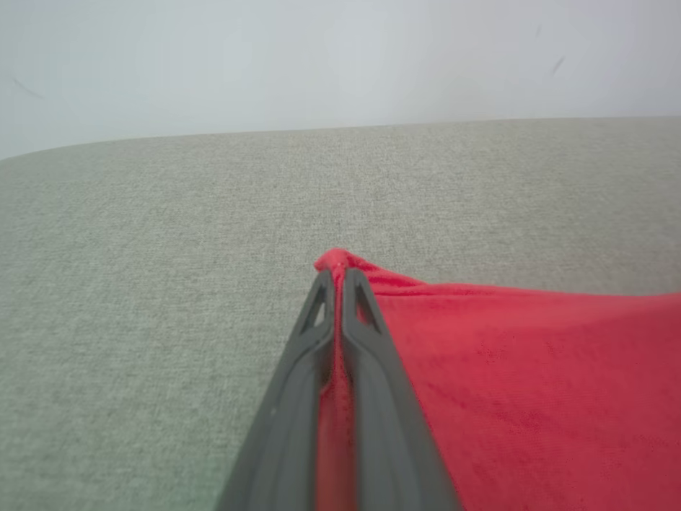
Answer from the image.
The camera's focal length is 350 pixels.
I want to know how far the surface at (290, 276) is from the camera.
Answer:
Roughly 14.7 cm.
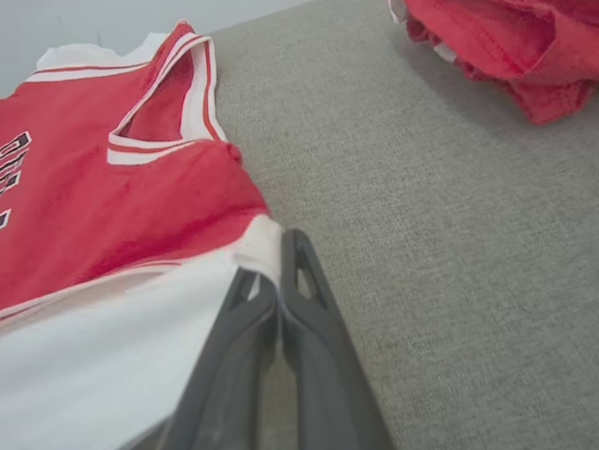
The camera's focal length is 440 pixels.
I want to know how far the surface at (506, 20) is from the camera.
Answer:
Roughly 18.8 cm.
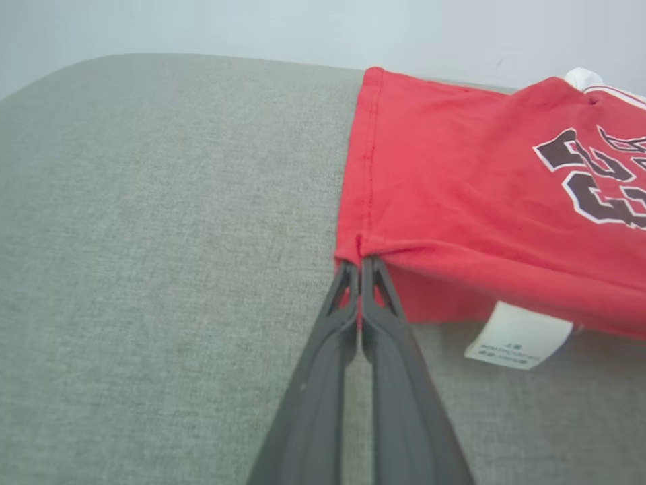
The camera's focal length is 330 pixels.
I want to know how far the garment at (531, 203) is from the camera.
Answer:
Roughly 19.5 cm.
